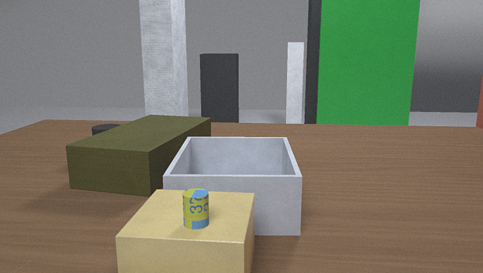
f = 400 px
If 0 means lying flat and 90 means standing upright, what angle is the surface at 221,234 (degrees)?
0°

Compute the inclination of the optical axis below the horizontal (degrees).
13°

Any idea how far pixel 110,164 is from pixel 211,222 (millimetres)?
254mm

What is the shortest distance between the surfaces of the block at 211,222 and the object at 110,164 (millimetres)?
125mm

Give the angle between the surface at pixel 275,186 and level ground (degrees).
90°

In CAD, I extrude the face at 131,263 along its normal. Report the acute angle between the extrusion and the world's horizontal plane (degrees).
0°

